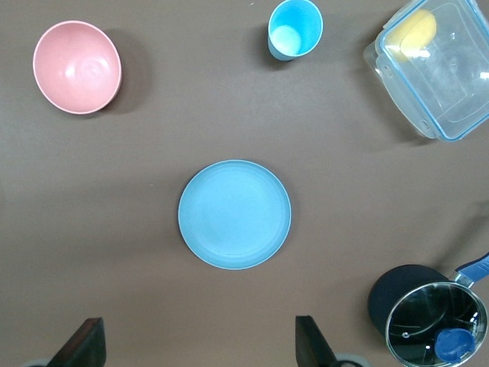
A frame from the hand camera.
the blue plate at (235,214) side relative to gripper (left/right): right
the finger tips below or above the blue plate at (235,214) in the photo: below
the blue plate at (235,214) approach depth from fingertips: 0.43 meters
